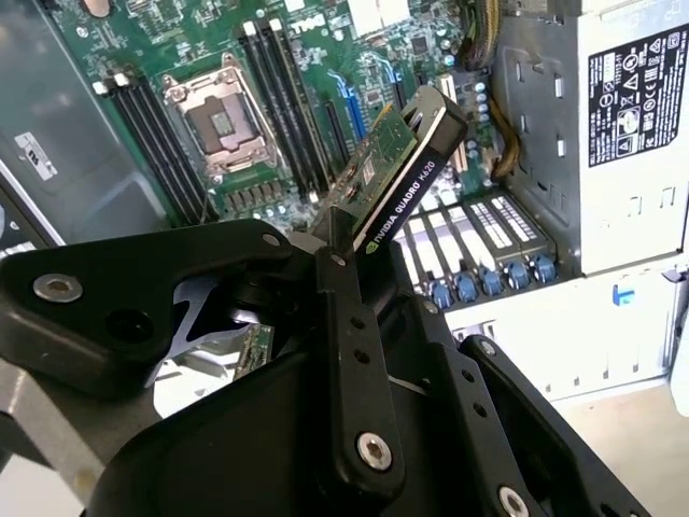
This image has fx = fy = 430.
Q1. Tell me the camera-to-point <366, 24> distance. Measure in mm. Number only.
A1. 335

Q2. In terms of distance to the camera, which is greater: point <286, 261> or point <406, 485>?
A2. point <286, 261>

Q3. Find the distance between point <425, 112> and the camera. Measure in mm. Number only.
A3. 136

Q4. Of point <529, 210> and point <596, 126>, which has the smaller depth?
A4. point <596, 126>

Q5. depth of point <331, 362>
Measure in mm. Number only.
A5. 80

